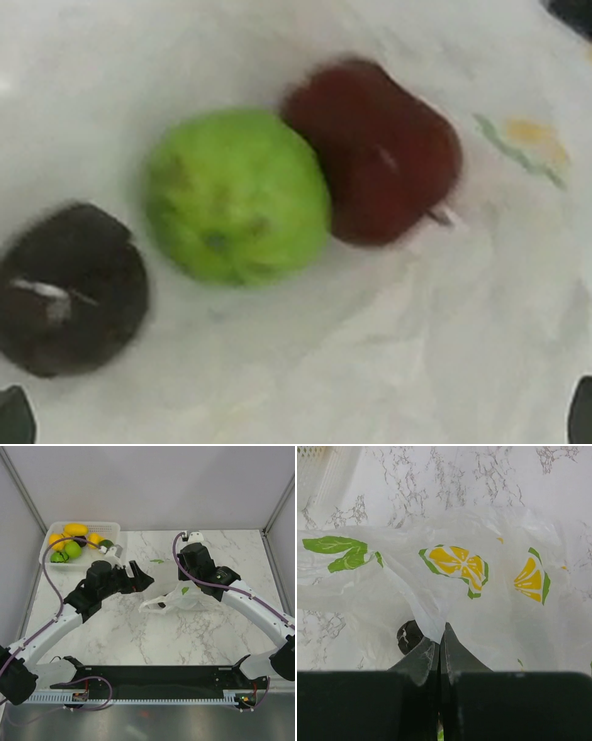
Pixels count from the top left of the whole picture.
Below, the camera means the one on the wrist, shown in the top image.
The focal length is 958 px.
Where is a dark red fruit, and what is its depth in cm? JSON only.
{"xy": [371, 150], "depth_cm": 40.2}
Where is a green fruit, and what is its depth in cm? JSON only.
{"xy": [237, 196], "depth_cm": 36.5}
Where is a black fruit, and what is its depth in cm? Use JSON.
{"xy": [69, 288], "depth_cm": 32.9}
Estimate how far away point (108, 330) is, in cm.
34.0
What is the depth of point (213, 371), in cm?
41.4
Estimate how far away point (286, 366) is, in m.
0.44
